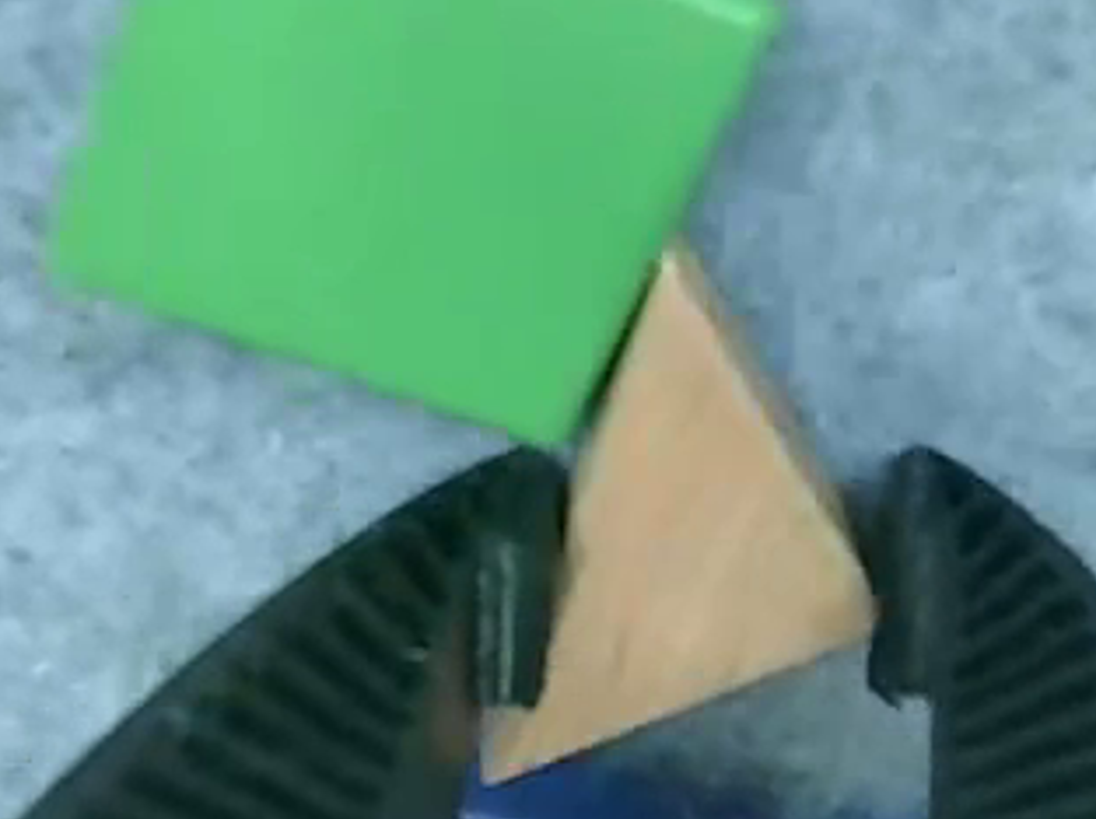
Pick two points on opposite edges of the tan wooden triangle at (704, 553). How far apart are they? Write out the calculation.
Actual size: about 2.2 cm
Endpoints: (571, 508), (869, 610)
Size in pixels = sqrt((869 - 571)^2 + (610 - 508)^2) = 315 px
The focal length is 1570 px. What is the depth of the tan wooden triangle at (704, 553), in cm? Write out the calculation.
Distance = focal length * actual size / size in pixels = 1570 * 2.2 / 315 = 11.0 cm
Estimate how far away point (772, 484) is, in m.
0.105
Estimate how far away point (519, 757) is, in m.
0.116
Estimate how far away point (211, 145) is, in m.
0.097
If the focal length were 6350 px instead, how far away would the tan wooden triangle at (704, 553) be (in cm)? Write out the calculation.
Distance = focal length * actual size / size in pixels = 6350 * 2.2 / 315 = 44.3 cm
